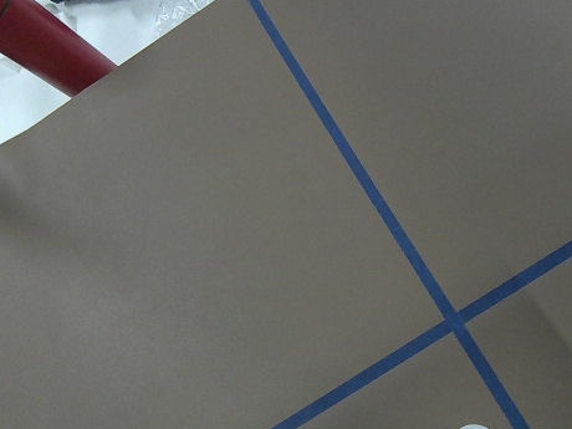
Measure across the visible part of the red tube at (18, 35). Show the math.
Physical size ≈ 5.9 cm
Opposite edges: (4, 54), (41, 6)
Size in the image = √((41 − 4)² + (54 − 6)²) = 61 px
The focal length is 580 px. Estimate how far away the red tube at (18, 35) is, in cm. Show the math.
Distance from the camera = focal length × physical size ÷ size in the image = 580 × 5.9 ÷ 61 = 56.1 cm
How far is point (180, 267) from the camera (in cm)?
51.2
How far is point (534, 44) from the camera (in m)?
0.488
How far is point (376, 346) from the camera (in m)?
0.445
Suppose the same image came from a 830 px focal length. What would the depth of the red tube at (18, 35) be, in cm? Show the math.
Distance from the camera = focal length × physical size ÷ size in the image = 830 × 5.9 ÷ 61 = 80.3 cm
